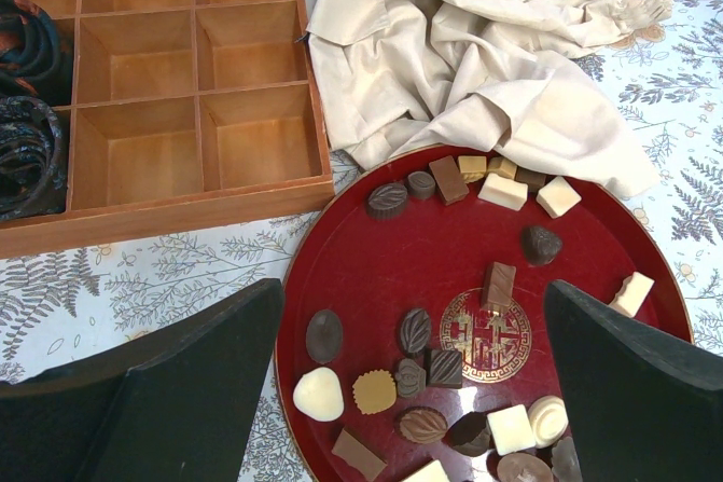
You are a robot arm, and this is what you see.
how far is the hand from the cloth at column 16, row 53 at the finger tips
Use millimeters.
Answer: about 352 mm
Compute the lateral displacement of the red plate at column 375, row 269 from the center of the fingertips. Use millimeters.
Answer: left: 32 mm
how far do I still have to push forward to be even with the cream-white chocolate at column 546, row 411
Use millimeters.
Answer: about 26 mm
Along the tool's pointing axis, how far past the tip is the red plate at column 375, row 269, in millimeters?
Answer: about 120 mm
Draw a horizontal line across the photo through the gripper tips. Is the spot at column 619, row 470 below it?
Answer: yes
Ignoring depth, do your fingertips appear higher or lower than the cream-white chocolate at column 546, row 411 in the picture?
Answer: higher
